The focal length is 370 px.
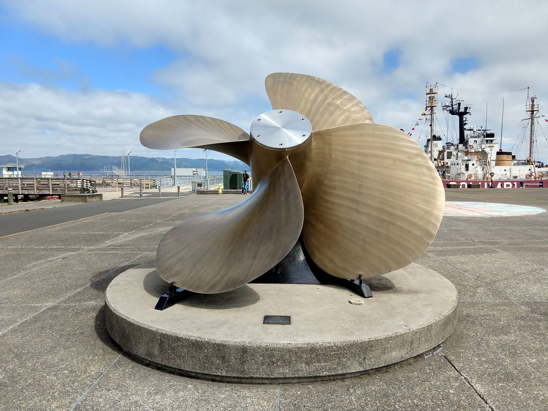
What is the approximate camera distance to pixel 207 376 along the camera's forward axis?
3102mm

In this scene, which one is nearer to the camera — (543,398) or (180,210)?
(543,398)

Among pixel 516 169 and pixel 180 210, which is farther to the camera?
pixel 516 169

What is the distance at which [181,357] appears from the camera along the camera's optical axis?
3121mm

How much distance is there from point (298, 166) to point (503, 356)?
9.20ft

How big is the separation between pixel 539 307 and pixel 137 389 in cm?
469

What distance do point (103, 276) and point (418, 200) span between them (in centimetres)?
502

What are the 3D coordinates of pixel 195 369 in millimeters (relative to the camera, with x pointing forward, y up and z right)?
(3080, -1362, -653)

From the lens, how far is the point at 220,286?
3.72 metres

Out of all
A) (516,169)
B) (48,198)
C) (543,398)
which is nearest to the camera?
(543,398)

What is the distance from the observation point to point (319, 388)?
2938 millimetres

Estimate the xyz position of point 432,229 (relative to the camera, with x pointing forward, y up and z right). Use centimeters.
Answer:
(412, -26, 175)

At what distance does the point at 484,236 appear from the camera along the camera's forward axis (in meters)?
9.61

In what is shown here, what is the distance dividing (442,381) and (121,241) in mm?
8089

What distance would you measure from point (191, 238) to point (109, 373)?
6.11ft

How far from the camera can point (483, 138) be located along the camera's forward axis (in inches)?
1740

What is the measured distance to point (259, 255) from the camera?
372 centimetres

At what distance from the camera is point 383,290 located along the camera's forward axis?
14.9 feet

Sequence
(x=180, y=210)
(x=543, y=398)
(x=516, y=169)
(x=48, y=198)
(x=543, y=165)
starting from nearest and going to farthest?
1. (x=543, y=398)
2. (x=180, y=210)
3. (x=48, y=198)
4. (x=516, y=169)
5. (x=543, y=165)

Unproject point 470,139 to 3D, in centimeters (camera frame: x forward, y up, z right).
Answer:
(4447, 792, 2351)

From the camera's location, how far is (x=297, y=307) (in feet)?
12.8

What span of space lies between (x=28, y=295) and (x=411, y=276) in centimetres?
529

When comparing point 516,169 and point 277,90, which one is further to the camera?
point 516,169
